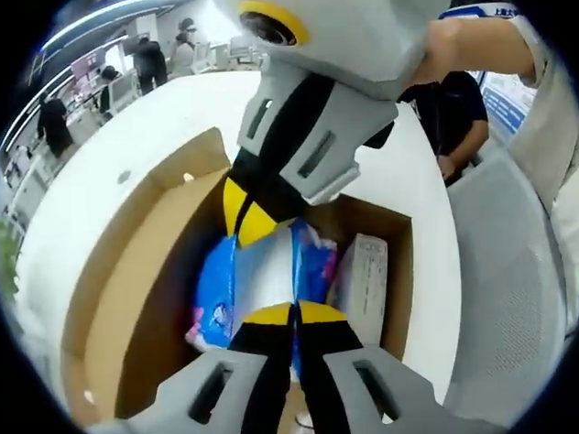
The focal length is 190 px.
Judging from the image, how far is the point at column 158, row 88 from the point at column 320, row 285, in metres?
1.129 m

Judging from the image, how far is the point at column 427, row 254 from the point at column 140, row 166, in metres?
0.504 m

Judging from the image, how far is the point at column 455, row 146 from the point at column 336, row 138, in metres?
0.985 m

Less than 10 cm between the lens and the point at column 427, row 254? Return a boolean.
False

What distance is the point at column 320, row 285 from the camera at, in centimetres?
14.0 cm

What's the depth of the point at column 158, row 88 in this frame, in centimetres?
65.6 cm

